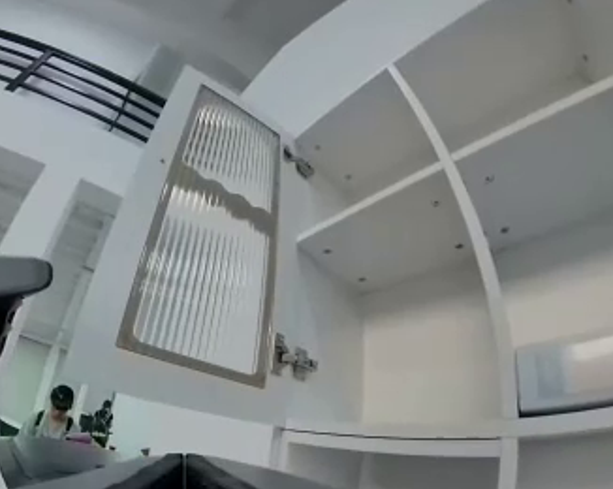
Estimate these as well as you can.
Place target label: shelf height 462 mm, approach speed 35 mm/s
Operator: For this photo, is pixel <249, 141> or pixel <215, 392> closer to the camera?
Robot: That would be pixel <215, 392>.
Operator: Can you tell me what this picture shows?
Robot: It shows a tilted, low view of a white cabinet with empty shelves and an open ribbed-glass door, with a railing above and a person in the background.
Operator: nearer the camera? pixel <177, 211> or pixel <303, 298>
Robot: Closer: pixel <177, 211>
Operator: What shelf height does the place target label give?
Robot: The label gives a shelf height of 462 mm.
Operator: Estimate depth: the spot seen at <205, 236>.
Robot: 38.3 cm or so.
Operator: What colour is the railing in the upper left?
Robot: The railing is black.
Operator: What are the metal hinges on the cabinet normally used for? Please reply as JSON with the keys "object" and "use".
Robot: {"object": "hinge", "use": "attaching a door so it can swing open and closed"}
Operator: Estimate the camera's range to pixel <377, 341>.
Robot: The depth is 59.5 cm.
